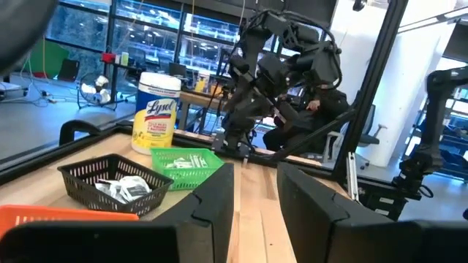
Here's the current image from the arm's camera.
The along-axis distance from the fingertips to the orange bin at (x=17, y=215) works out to 129 mm.
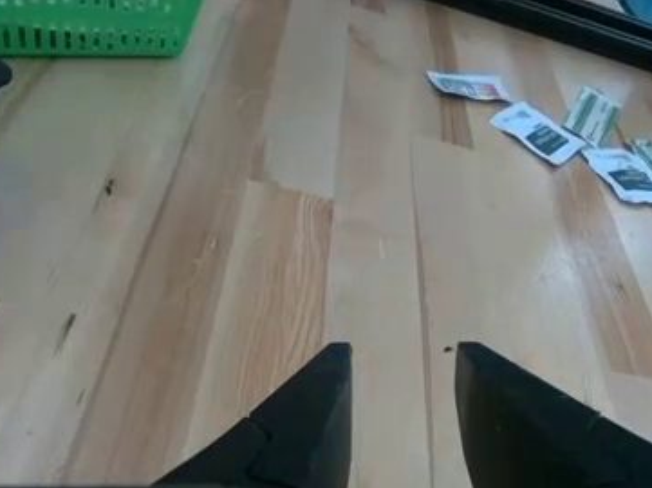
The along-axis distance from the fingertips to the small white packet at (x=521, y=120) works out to 333 mm.
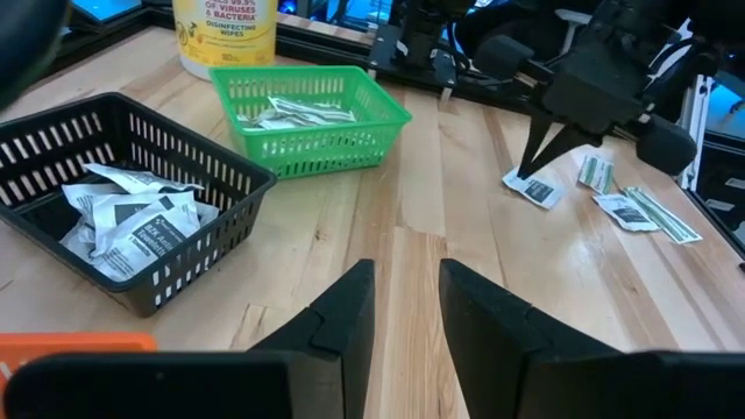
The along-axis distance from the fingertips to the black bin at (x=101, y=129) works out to 187 mm.
